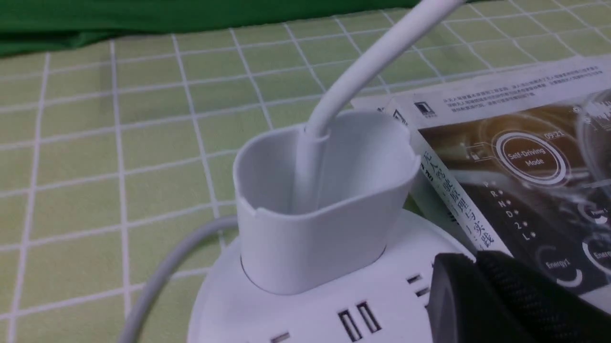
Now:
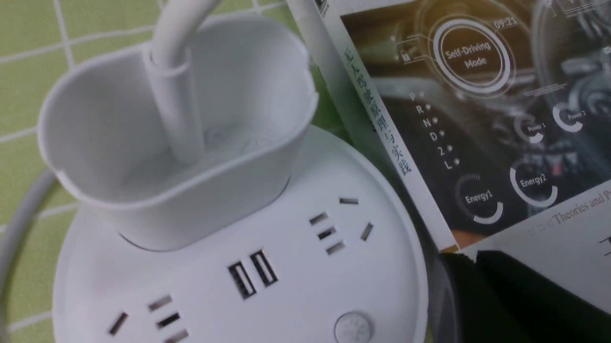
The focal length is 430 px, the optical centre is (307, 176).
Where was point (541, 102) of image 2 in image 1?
[599, 192]
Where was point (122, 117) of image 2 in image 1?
[272, 175]
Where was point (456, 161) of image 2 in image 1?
[532, 234]
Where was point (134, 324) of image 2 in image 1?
out of view
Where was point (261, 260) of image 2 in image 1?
[365, 311]
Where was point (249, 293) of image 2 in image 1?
[356, 339]
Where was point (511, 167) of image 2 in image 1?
[583, 242]
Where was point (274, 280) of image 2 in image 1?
[378, 329]
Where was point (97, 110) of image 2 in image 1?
[262, 163]
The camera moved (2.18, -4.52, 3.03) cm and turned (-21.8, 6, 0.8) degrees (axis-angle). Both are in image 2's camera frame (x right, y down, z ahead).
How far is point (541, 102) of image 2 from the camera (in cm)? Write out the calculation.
In image 1: (599, 192)
Lens distortion: small
Corrected for the turn = (599, 192) rotated by (21.8, -6, -0.8) degrees = (551, 23)
Shift in y = 23 − 102 = -79 px
Pixels from centre = 23 − 176 = -153 px
Depth = (focal length × move down − pixels from centre × move ahead) / shift = (430 × (-4.52) − (-153) × 3.03) / (-79) = (-1943.6 − (-463.59)) / (-79) = -1480.01 / (-79) = 18.7 cm
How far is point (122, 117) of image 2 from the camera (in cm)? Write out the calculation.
In image 1: (272, 175)
Lens distortion: small
Corrected for the turn = (272, 175) rotated by (21.8, -6, -0.8) degrees = (220, 2)
Shift in y = 2 − 117 = -115 px
Pixels from centre = 2 − 176 = -174 px
Depth = (focal length × move down − pixels from centre × move ahead) / shift = (430 × (-4.52) − (-174) × 3.03) / (-115) = (-1943.6 − (-527.22)) / (-115) = -1416.38 / (-115) = 12.3 cm
